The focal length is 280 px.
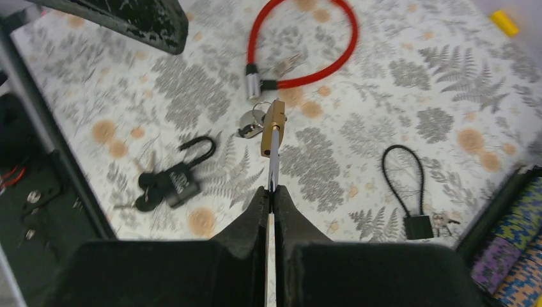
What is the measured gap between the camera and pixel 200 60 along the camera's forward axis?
463 mm

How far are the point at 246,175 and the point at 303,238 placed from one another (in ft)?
1.127

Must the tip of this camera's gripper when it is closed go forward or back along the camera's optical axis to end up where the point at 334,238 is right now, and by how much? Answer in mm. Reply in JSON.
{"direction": "forward", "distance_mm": 246}

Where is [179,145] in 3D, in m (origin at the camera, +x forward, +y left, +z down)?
(0.430, 0.146, -0.017)

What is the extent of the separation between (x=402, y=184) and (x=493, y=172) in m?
0.142

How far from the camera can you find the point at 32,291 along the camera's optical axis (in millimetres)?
380

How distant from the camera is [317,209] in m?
0.405

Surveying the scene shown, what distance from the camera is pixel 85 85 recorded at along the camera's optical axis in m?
0.456

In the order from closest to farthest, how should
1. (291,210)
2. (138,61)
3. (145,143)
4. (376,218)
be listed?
(291,210) → (376,218) → (145,143) → (138,61)

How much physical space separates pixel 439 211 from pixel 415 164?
0.246 ft

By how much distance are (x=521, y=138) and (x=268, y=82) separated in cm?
40.3

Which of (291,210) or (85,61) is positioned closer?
(291,210)

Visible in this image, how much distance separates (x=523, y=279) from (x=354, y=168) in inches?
9.51

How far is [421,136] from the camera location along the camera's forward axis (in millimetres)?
428

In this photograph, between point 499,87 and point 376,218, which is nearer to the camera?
point 376,218

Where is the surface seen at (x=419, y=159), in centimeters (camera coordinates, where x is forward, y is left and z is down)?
(41.9, -22.2, 0.4)

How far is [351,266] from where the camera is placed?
3.3 centimetres

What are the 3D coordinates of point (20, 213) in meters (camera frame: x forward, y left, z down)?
(0.401, 0.371, 0.083)

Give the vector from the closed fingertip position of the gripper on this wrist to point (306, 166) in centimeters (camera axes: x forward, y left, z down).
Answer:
(27.0, -5.0, -0.3)

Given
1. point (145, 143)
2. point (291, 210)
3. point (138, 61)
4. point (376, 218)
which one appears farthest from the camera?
point (138, 61)

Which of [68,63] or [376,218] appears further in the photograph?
[68,63]

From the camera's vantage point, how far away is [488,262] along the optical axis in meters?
0.344

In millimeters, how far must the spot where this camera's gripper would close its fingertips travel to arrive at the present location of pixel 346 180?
287

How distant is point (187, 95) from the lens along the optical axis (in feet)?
1.472

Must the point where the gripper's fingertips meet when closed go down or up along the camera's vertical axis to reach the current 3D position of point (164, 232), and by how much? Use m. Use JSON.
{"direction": "down", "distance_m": 0.092}

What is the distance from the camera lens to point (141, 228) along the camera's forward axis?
402mm

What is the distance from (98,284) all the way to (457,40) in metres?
0.588
